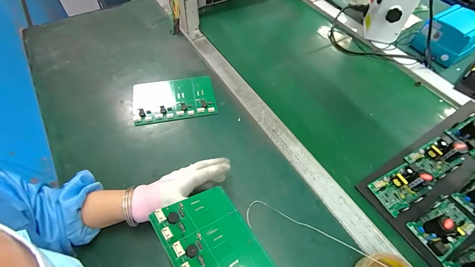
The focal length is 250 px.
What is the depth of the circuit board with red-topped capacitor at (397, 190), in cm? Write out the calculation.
Opposite edges: (385, 207), (430, 173)
Physical span ≈ 10.7 cm
Apparent span = √((430 − 385)² + (207 − 173)²) = 56 px
Depth = focal length × physical span / apparent span = 250 × 10.7 / 56 = 47.8 cm
